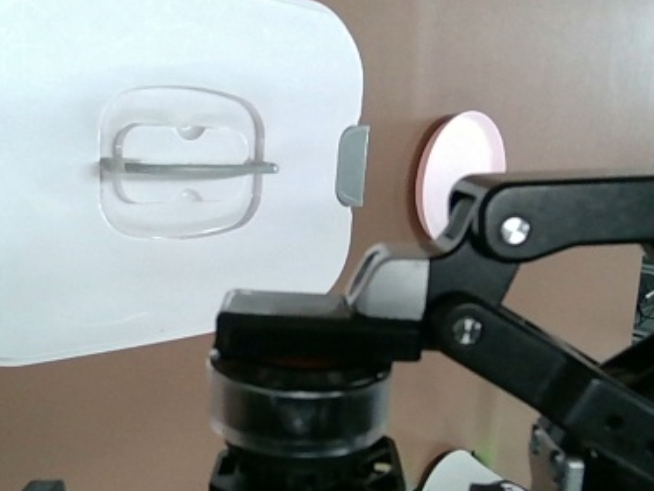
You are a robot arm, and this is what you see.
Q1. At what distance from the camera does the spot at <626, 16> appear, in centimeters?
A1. Maybe 117.6 centimeters.

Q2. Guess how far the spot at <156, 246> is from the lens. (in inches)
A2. The depth is 17.1 inches.

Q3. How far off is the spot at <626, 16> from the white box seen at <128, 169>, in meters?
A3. It comes to 1.064 meters.

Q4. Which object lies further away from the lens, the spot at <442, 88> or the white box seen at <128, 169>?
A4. The spot at <442, 88> lies farther out.

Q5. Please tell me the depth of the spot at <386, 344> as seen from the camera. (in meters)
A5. That's 0.155 meters.

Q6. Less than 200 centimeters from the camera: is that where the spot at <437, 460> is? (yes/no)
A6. yes

